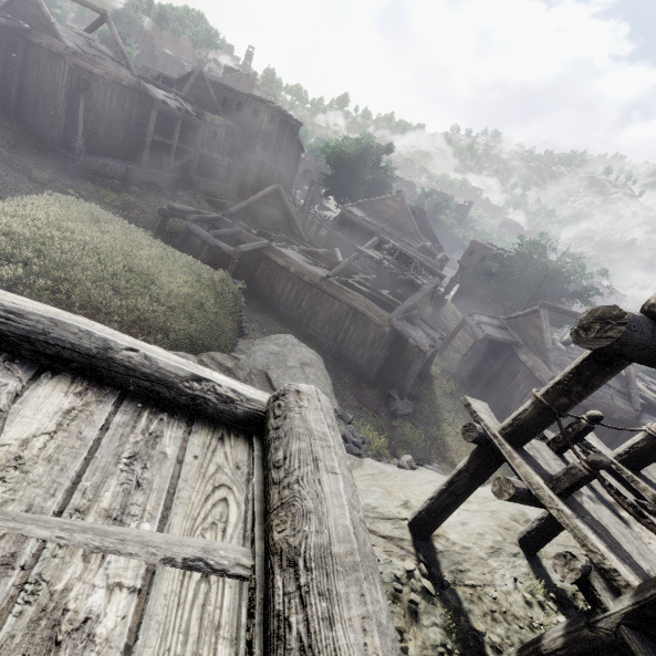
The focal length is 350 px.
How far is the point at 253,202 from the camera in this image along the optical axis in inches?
1008

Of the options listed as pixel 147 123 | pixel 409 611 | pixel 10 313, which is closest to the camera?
pixel 10 313

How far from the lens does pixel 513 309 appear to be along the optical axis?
36.2 meters

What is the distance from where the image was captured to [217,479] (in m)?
1.97

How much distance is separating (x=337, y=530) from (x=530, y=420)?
14.4 ft

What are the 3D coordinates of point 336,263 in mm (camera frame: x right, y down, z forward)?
(635, -4890, 27112)

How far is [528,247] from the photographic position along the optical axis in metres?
34.7

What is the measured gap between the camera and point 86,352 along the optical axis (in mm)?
2007

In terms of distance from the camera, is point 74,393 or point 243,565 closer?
point 243,565

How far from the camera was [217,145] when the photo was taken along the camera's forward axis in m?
35.7

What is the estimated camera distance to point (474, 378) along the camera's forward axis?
26302mm

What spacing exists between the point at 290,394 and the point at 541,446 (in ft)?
17.1

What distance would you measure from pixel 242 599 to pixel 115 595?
529mm

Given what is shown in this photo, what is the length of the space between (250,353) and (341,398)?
16.2ft

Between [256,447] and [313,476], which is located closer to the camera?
[313,476]

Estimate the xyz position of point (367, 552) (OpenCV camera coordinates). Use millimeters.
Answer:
(176, 1003, 1571)

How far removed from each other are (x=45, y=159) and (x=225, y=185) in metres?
14.9

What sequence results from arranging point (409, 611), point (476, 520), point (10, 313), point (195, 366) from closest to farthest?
point (10, 313) < point (195, 366) < point (409, 611) < point (476, 520)

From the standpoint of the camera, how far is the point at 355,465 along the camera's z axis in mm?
9695

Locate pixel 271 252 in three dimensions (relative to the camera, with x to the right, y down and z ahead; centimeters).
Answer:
(-352, -464, 2186)

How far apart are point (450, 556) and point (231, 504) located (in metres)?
5.99

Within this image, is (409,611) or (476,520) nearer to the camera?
(409,611)

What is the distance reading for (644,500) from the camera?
219 inches
